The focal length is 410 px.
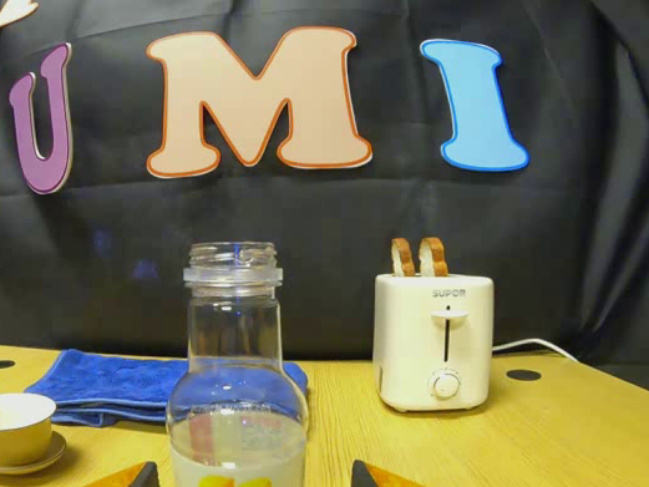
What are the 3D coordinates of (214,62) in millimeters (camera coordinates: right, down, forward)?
(-180, -378, 631)

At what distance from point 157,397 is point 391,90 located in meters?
0.643

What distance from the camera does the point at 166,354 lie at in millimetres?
650

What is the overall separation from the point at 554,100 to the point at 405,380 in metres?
0.660

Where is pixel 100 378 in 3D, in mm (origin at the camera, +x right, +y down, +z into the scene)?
(-287, 192, 424)

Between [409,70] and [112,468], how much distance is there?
30.62 inches

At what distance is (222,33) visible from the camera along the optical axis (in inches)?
25.41

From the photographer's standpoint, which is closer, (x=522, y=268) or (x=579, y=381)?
(x=579, y=381)

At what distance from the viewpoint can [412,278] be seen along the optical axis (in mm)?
430

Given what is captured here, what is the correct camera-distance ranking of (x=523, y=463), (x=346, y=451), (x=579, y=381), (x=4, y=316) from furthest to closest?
(x=4, y=316) → (x=579, y=381) → (x=346, y=451) → (x=523, y=463)

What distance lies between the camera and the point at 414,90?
2.137 ft

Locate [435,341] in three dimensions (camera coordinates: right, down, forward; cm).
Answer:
(12.2, 11.5, 40.3)

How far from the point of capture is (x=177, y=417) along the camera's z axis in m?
0.127

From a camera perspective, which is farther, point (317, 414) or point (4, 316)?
point (4, 316)

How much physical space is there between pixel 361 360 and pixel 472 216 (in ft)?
1.120

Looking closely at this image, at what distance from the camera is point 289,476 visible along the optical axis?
0.417 ft

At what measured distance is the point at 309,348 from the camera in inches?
25.82

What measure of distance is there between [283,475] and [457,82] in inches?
28.93

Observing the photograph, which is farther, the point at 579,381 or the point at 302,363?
the point at 302,363

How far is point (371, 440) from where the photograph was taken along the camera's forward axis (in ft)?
1.107

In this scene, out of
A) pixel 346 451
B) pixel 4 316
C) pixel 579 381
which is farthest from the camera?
pixel 4 316

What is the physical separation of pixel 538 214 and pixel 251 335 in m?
0.646

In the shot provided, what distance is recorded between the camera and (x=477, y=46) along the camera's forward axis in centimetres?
65.5
